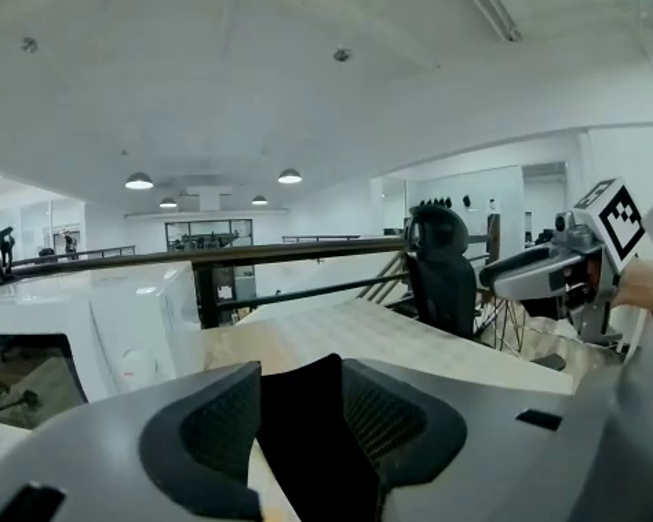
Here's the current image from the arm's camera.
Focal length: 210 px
The distance from the camera to the bag at (318, 455) is 0.2 m.
From where the picture was taken, point (148, 192) is about 4.5 m away.
For point (299, 134) versus point (156, 128), the deeper object is point (299, 134).
Along the camera's viewing axis, point (119, 182) is 3.5 m out.
The camera is separated from point (121, 163) by 3.0 m.
Point (142, 243) sits 4.9 m from the camera.
